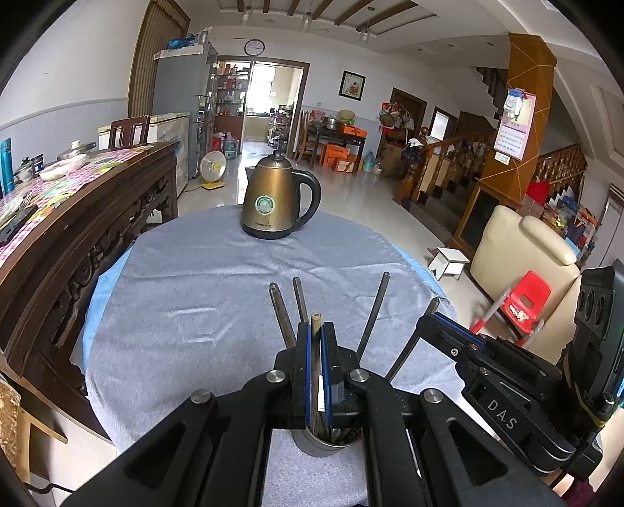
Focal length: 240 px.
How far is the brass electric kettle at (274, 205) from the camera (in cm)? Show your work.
True size ~ 21.5 cm
Endpoints: (254, 236), (298, 170)
Apparent size = sqrt((298 - 254)**2 + (236 - 170)**2) = 79 px
Distance = focal length * true size / apparent size = 240 * 21.5 / 79 = 65.3 cm
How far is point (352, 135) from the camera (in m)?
3.681
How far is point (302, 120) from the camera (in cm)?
399.6
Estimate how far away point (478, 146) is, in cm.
272.9
